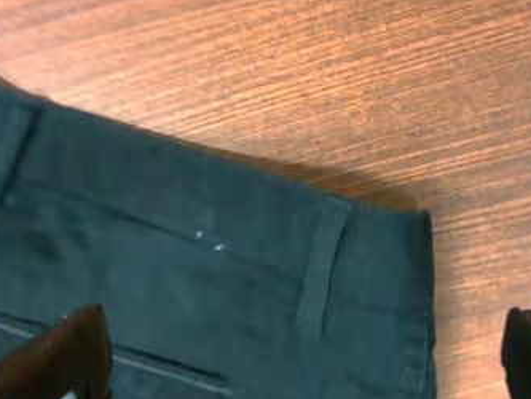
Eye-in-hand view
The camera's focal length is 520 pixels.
Question: With 53mm more along my pointing direction, would I still be short of the black shorts at (8, 213)? Answer yes or no.
Answer: yes

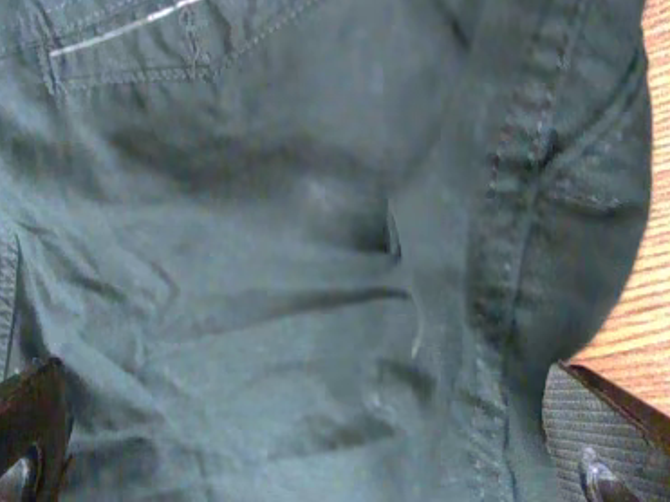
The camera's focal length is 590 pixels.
Question: With 300mm more along my pointing direction, would I still be short of the deep blue garment at (199, 105)? Answer yes or no.
Answer: no

